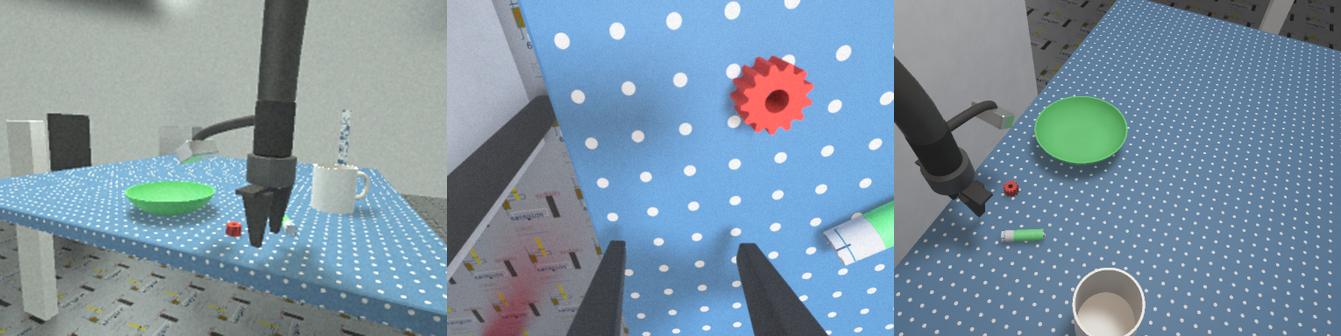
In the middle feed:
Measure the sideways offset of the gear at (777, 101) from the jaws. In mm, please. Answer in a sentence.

The arm's lateral step to align the jaws with the gear at (777, 101) is 33 millimeters to the right.

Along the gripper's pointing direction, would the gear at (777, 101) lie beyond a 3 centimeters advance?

No

